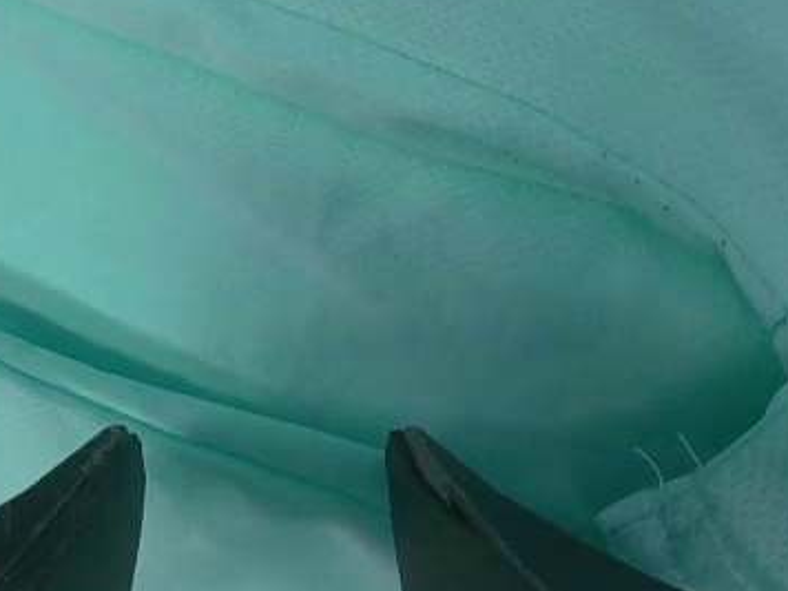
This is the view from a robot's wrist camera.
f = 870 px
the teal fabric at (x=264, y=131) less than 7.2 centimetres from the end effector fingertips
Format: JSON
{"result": true}

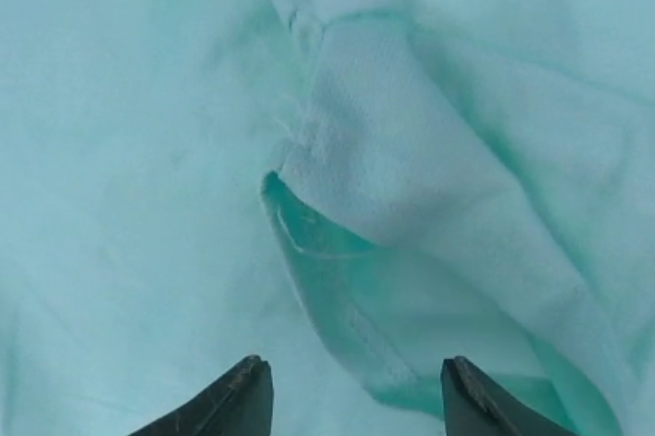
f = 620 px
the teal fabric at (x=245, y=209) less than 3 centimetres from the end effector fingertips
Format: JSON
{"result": false}

